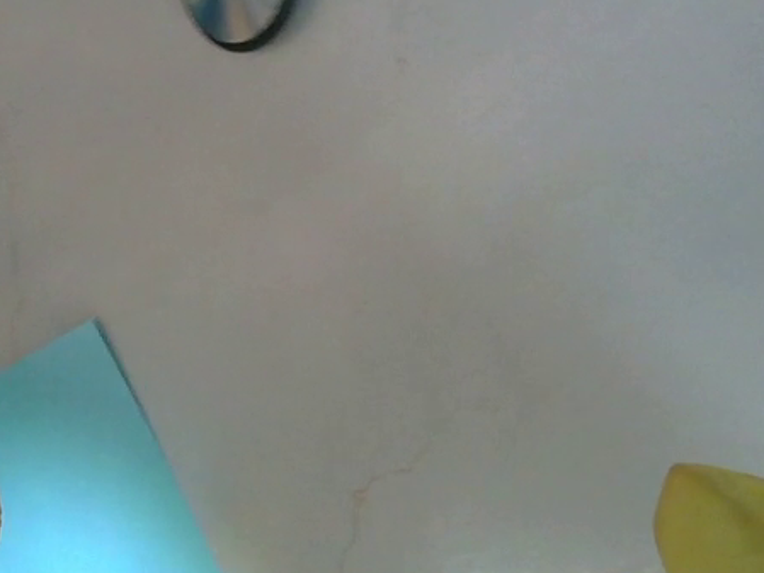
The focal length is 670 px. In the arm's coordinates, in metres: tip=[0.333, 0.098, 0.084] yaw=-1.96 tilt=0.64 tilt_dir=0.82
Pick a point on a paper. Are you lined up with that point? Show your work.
Paper: pixel (104, 553)
Spot straight below the gripper: (507, 340)
Offset right in the image ≈ -0.158 m
Offset up in the image ≈ -0.131 m
Image right, in the arm's axes = (cos(yaw), sin(yaw)) = (cos(-1.96), sin(-1.96)) = (-0.379, -0.925)
Image up, in the arm's axes = (-sin(yaw), cos(yaw)) = (0.925, -0.379)
Move = offset right · image right + offset up · image up = -0.158 · (-0.379, -0.925) + (-0.131) · (0.925, -0.379) = (-0.061, 0.196) m
Target = tip + move = (0.333, 0.098) + (-0.061, 0.196) = (0.272, 0.294) m
Distance to move = √((-0.061)² + 0.196²) = 0.205 m
Lined up (within 0.02 m)? 0.205 ≥ 0.02, so no
